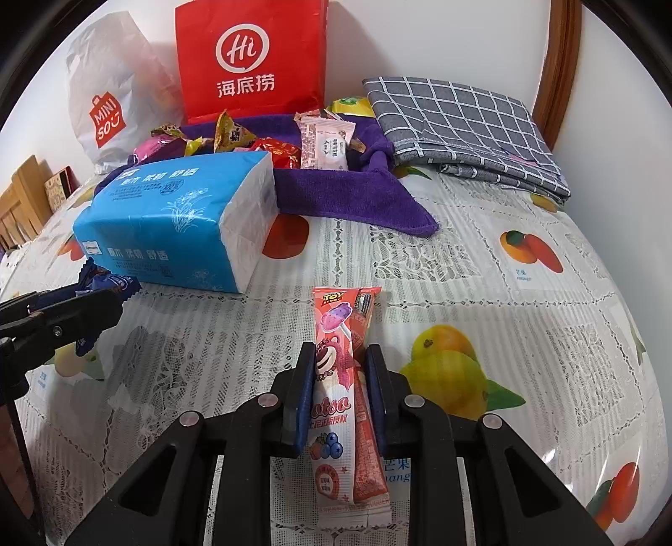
<question>Distance of the spot at pixel <167, 208> from the lens in inches?</question>
<answer>4.4 in</answer>
<question>How far from the camera would you say the spot at pixel <227, 295> is in inches?</question>
<answer>5.8 in</answer>
<question>Does the camera see the spot at pixel <185, 178> from a shorter distance than the spot at pixel <442, 185>?</question>
<answer>yep</answer>
